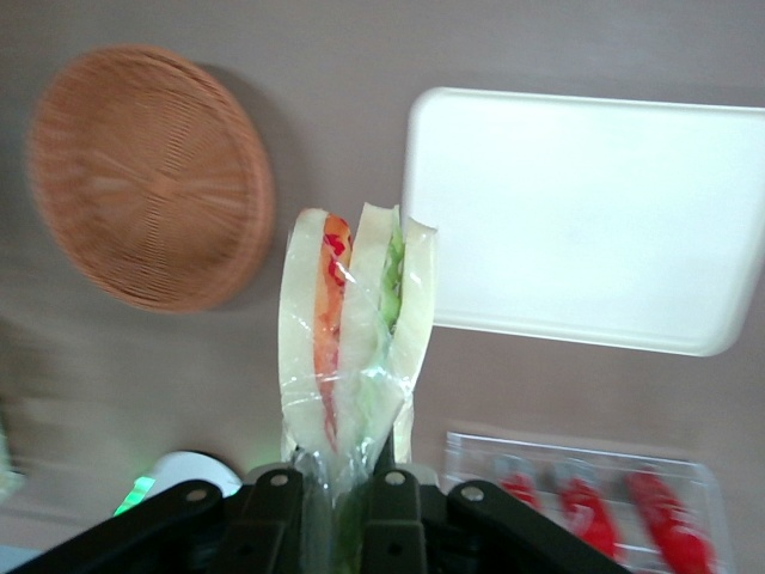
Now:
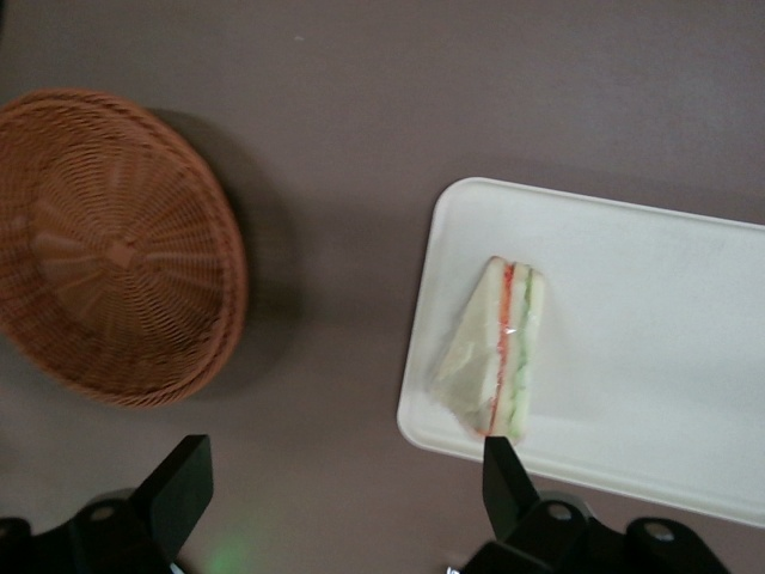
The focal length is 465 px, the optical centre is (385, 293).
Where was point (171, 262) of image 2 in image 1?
[209, 189]
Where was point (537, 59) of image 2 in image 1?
out of view
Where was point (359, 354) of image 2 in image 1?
hidden
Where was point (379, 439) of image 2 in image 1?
hidden
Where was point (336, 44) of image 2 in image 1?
out of view
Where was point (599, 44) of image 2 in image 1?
out of view
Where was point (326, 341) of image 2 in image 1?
hidden
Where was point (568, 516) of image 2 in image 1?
on the gripper
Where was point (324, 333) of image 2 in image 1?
hidden
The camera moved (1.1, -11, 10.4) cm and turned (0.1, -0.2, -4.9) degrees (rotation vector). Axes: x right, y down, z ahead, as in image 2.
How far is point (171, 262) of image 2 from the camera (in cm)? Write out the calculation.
Same point in image 1: (209, 189)
Lens distortion: small
Without the rotation = (209, 189) rotated by (-0.1, 0.2, 4.9) degrees = (220, 175)
Shift in y = 175 - 262 = -87 px
Pixels from centre = 175 - 293 = -118 px
Depth = (focal length × move down - pixels from centre × move ahead) / shift = (465 × (-11) - (-118) × 10.4) / (-87) = (-5115 - (-1227.2)) / (-87) = -3887.8 / (-87) = 44.7 cm
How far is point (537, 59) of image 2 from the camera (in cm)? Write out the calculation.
Same point in image 1: out of view, so can't triangulate
Depth by eye ≈ 35.4 cm
